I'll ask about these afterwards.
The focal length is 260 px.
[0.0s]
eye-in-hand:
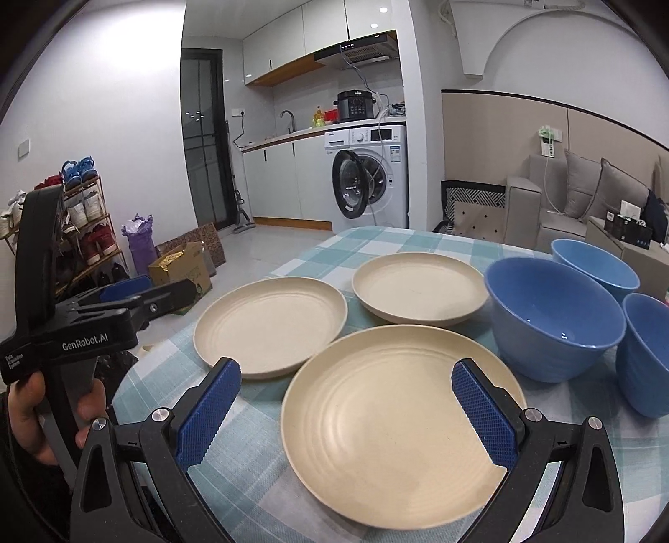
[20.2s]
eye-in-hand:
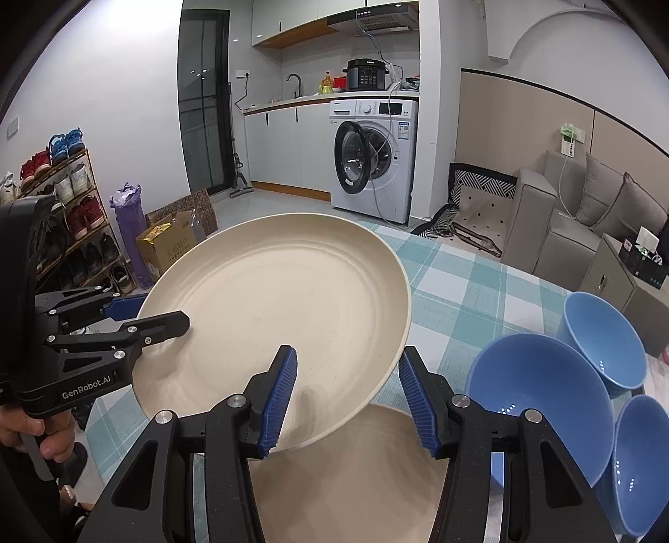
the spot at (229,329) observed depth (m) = 0.17
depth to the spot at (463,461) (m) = 0.05
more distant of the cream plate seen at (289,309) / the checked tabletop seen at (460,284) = checked tabletop
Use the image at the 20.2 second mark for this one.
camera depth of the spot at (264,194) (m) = 2.31
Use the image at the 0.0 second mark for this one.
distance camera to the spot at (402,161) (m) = 1.47
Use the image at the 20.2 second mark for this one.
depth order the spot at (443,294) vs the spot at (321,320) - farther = spot at (443,294)
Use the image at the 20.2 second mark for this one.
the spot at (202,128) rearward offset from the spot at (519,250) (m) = 0.72
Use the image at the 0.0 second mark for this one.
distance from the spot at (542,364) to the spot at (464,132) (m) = 2.05
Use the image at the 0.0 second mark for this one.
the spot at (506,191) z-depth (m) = 1.11
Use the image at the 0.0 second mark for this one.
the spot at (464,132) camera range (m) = 1.57
